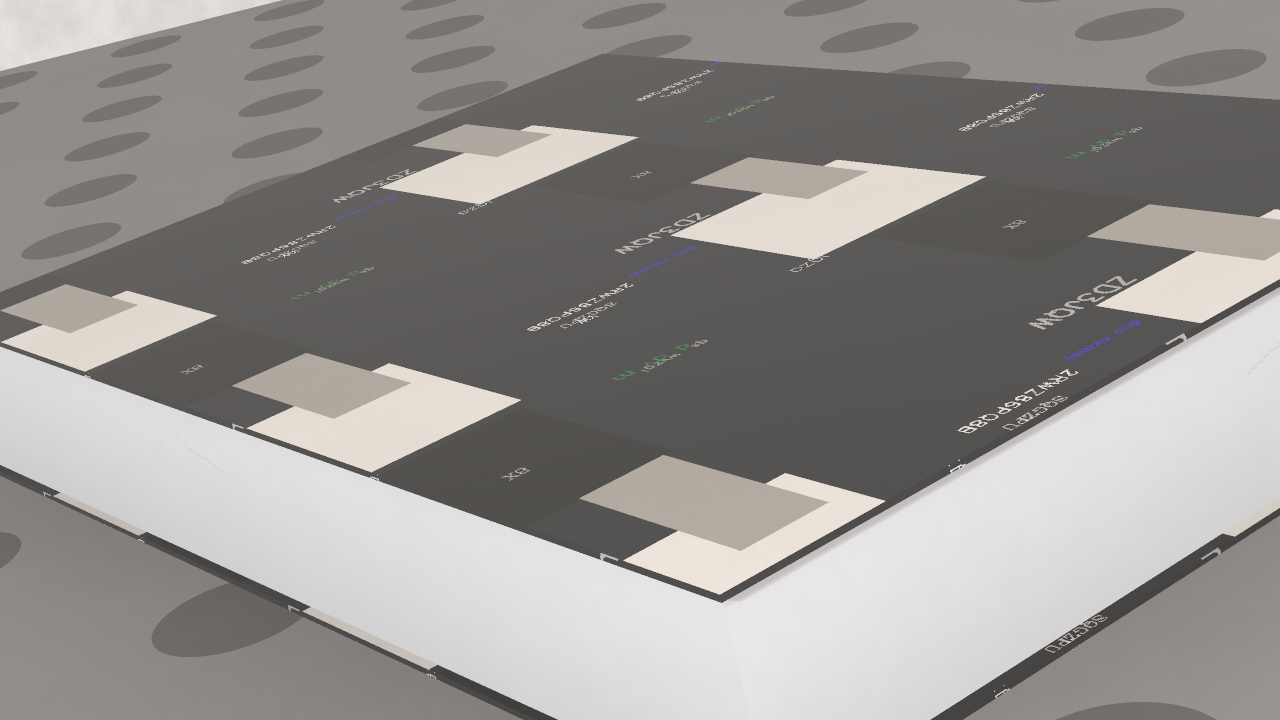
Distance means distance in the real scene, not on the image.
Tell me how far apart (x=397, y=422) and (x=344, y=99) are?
0.363 meters

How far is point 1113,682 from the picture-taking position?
0.902 feet

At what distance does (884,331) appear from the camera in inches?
12.29

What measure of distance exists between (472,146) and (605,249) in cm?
9.0

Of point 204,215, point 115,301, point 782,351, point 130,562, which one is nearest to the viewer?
point 782,351

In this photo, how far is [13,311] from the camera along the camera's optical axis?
0.421 meters

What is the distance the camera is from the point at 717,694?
0.858ft

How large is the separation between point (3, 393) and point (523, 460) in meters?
0.155

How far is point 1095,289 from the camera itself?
0.309 metres

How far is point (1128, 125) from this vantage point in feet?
1.224

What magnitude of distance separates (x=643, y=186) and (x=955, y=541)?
0.145 m

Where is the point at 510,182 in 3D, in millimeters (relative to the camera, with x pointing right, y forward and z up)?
(-23, 426, 32)

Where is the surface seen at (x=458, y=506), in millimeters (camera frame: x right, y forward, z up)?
(-22, 291, -18)

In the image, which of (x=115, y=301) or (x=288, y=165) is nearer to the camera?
(x=115, y=301)

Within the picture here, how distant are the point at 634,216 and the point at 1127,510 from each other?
12.3 centimetres

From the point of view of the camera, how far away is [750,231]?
366 millimetres

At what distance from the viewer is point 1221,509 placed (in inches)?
11.83

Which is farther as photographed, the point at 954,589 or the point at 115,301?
the point at 115,301

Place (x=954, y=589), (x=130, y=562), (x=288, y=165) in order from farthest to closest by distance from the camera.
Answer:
(x=288, y=165) > (x=130, y=562) > (x=954, y=589)

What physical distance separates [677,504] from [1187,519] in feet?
0.221

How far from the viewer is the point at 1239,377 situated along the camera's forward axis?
11.76 inches

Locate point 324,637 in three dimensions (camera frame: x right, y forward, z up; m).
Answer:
(-0.044, 0.336, -0.039)
